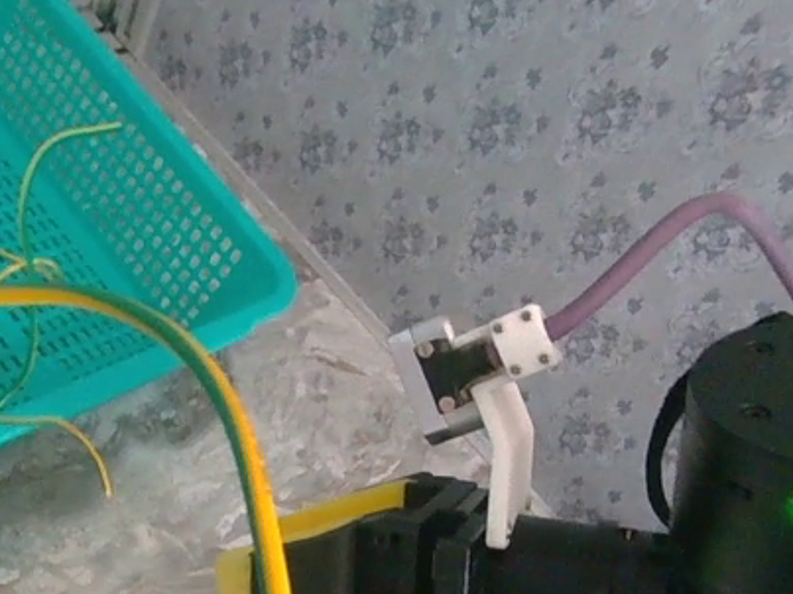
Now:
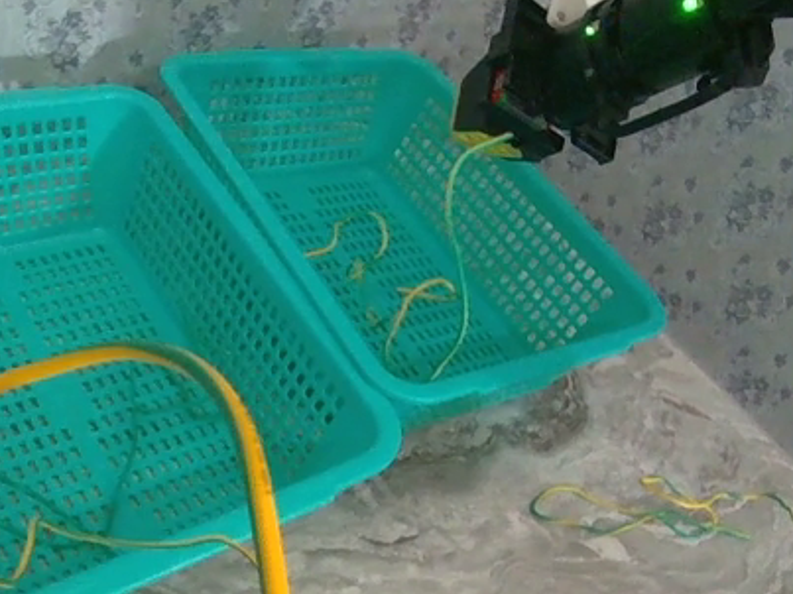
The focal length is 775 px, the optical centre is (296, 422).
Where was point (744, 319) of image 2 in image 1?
[401, 258]
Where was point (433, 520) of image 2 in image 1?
[40, 554]
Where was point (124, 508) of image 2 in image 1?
out of view
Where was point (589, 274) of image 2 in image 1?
[216, 232]
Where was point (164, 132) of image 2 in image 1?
out of view
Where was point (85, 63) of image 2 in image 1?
out of view
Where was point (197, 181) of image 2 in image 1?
out of view
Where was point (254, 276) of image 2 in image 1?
out of view
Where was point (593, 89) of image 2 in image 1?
moved
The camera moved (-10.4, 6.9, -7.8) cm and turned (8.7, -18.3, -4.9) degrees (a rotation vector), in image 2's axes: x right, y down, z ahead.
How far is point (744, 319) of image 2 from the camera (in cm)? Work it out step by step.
Match in image 1: (401, 258)
Lens distortion: small
Corrected for the turn = (401, 258) rotated by (-8.7, 18.3, 4.9) degrees = (679, 390)
Disparity in y = 390 − 319 = 71 px
Pixels from centre = 390 − 422 = -32 px
Depth = (focal length × move down − pixels from centre × move ahead) / disparity = (775 × 6.9 − (-32) × (-7.8)) / 71 = (5347.5 − 249.6) / 71 = 5097.9 / 71 = 71.8 cm
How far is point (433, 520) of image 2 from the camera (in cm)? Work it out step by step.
Match in image 1: (40, 554)
Lens distortion: small
Corrected for the turn = (40, 554) rotated by (-8.7, 18.3, 4.9) degrees = (277, 657)
Disparity in x = 277 − 433 = -156 px
Pixels from centre = 277 − 296 = -19 px
Depth = (focal length × move right − pixels from centre × move ahead) / disparity = (775 × (-10.4) − (-19) × (-7.8)) / (-156) = (-8060 − 148.2) / (-156) = -8208.2 / (-156) = 52.6 cm
